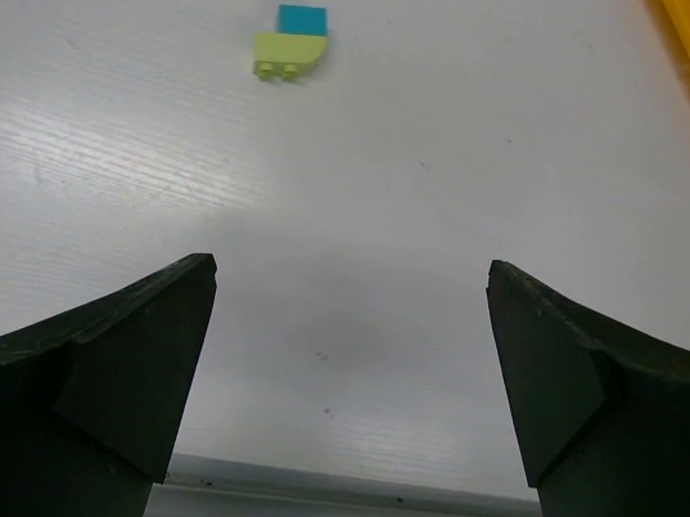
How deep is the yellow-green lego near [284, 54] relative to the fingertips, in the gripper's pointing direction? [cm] approx. 20.7 cm
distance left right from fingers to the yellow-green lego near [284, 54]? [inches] left by 2.0 in
